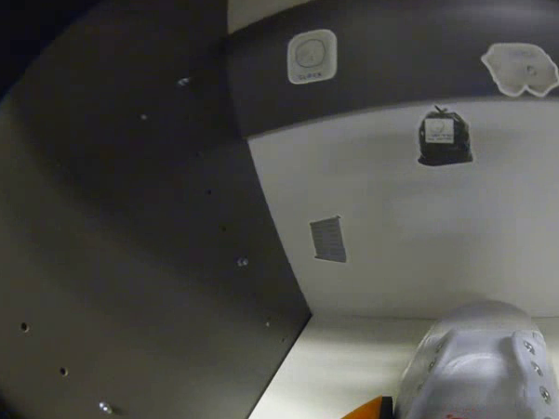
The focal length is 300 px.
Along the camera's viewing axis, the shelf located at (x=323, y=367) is 21.0 cm out.
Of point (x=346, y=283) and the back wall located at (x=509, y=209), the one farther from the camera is point (x=346, y=283).
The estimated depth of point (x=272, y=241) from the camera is 25.4 cm.
